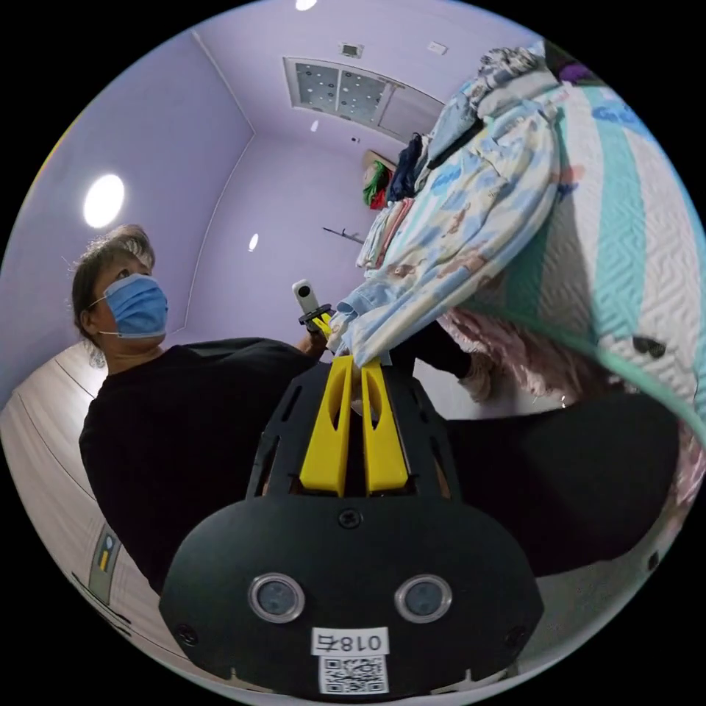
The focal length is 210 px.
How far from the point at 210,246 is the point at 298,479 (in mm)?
3462

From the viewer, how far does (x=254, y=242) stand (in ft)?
7.793

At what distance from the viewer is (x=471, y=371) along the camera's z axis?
72.6 cm

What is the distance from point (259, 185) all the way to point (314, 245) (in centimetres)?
122.7

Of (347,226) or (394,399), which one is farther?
(347,226)

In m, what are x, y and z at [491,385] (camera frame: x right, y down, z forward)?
(0.576, 0.110, 0.755)

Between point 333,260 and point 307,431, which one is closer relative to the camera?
point 307,431

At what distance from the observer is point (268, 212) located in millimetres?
2233

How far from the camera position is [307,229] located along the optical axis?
2.391m

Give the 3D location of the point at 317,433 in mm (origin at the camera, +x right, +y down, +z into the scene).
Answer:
(-14, 28, 74)

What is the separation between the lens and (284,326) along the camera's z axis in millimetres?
2883

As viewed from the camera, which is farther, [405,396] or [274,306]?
[274,306]

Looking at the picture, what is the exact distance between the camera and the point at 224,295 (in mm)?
2599

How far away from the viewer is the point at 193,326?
2.697 m

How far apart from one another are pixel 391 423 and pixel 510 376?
33.17 inches

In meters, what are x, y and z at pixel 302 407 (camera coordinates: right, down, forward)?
(-0.022, 0.020, 0.084)

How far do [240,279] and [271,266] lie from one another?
0.508 metres

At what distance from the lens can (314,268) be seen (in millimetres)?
2606

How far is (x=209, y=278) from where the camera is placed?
2.475 m

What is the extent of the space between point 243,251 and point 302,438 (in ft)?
10.401

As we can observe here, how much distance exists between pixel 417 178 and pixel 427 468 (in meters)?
1.046
